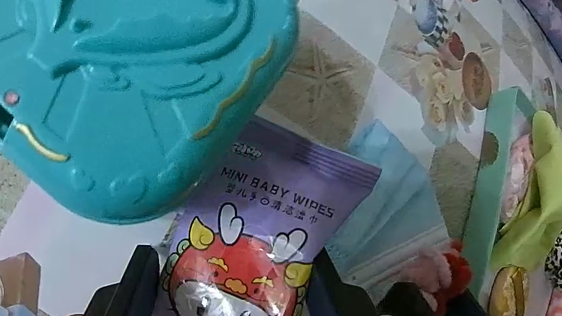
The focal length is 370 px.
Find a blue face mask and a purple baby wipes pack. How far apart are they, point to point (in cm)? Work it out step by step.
Blue face mask: pixel (400, 220), depth ~ 17.0 cm
Purple baby wipes pack: pixel (250, 234), depth ~ 11.2 cm
Offset in the image plane ~ 8.1 cm
Depth offset = 17.0 - 11.2 = 5.8 cm
Total distance = sqrt(offset in the image plane**2 + depth offset**2) = sqrt(8.1**2 + 5.8**2) = 10.0 cm
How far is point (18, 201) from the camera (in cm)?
13.6
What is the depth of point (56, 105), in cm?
6.6
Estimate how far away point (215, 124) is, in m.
0.077
